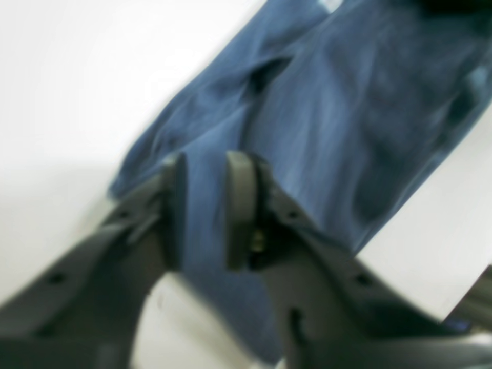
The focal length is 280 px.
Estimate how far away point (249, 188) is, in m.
0.093
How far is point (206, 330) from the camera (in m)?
0.217
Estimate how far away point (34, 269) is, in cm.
20.5
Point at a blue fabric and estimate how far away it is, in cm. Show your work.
Pixel: (347, 93)
Endpoints: (223, 50), (405, 201)
Apparent span = √((405 - 223)² + (201 - 50)²) = 236 px
True span ≈ 18.8 cm
Distance from the camera = focal length × true span / apparent span = 280 × 18.8 / 236 = 22.3 cm
